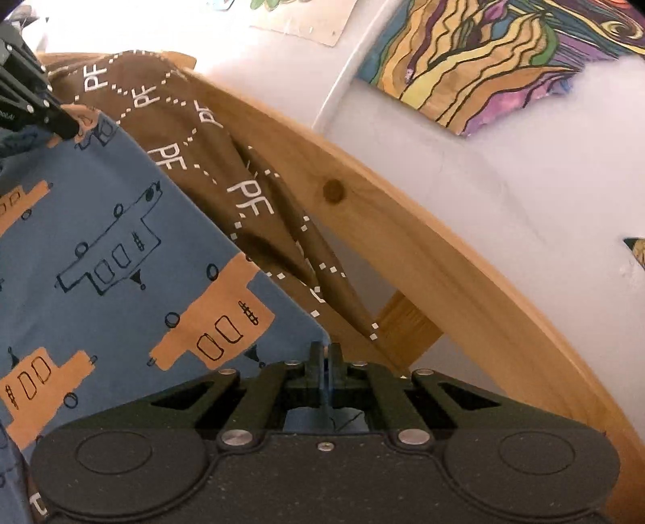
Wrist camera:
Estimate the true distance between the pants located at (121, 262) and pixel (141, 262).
0.6 inches.

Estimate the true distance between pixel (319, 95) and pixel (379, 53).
3.3 inches.

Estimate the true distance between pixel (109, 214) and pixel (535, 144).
12.6 inches.

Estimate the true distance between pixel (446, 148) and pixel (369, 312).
6.1 inches.

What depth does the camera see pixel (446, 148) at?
8.9 inches.

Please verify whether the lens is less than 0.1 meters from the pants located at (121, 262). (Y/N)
N.

